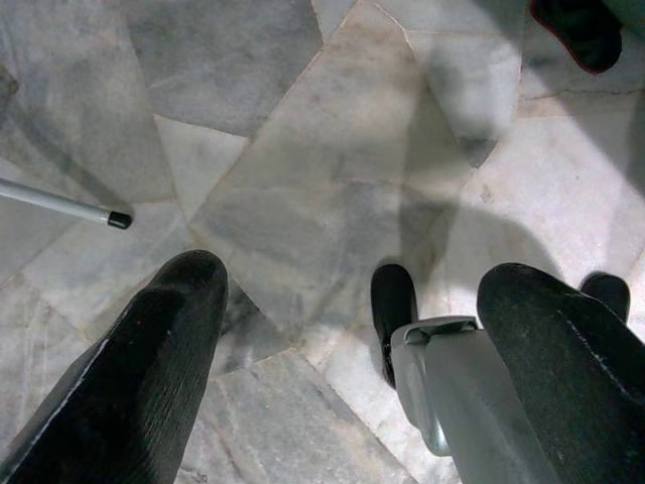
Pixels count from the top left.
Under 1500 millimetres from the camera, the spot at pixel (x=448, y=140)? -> yes
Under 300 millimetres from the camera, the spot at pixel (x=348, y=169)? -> no
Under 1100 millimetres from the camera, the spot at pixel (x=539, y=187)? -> yes
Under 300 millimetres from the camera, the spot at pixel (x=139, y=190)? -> no
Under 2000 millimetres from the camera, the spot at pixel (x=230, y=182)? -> yes
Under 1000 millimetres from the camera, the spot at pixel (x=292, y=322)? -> yes
